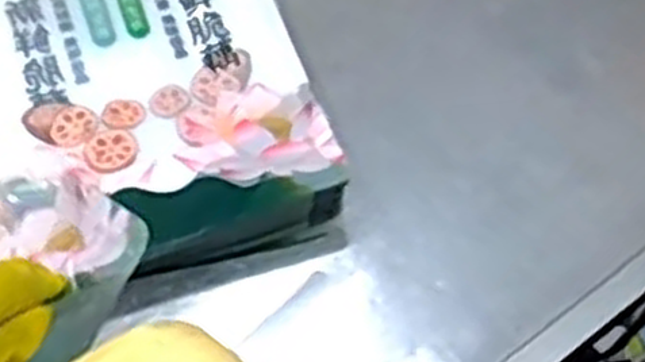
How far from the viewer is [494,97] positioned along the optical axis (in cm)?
69.9

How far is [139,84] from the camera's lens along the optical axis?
0.645 m

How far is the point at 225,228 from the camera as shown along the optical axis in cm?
59.4

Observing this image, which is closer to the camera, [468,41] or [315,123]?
[315,123]

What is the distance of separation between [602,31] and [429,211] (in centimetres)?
20.7

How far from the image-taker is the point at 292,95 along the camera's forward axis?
639mm

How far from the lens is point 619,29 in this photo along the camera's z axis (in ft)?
2.409

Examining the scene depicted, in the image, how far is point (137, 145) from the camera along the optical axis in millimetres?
622

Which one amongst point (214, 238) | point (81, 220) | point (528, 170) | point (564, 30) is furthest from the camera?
point (564, 30)

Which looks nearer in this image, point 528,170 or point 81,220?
point 81,220

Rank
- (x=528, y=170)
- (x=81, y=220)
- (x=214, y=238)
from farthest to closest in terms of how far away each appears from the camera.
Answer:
(x=528, y=170), (x=214, y=238), (x=81, y=220)

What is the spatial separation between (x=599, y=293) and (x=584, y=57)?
200 mm

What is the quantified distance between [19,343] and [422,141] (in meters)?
0.331

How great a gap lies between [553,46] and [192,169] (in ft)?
0.937

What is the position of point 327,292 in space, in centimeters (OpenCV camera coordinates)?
(0.3, 6.8, 61.9)

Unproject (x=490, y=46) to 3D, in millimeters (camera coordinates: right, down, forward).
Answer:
(121, -97, 725)

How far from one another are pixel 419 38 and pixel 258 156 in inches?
7.09

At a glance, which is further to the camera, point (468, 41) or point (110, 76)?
point (468, 41)

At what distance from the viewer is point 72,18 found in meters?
0.667

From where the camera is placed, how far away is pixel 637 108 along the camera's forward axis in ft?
2.265

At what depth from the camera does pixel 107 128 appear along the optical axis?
2.061 ft

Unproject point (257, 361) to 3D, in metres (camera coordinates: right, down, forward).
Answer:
(-0.037, 0.105, 0.596)

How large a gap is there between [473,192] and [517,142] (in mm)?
51
